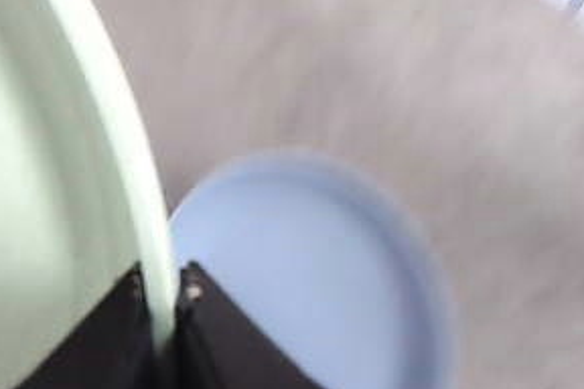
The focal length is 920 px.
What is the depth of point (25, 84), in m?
0.149
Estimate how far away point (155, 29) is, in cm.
84.6
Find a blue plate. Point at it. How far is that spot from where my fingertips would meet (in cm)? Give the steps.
Where the fingertips would meet: pixel (164, 294), depth ≈ 13.3 cm
Blue plate: pixel (286, 227), depth ≈ 55.4 cm
Forward = object depth - fingertip depth = 55.4 - 13.3 = 42.1 cm
Right of the fingertips ≈ 7.4 cm
Down from the fingertips ≈ 4.5 cm
Straight-line distance = √(forward² + right² + down²) = √(42.1² + 7.4² + 4.5²) = 43.0 cm
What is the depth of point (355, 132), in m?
0.808
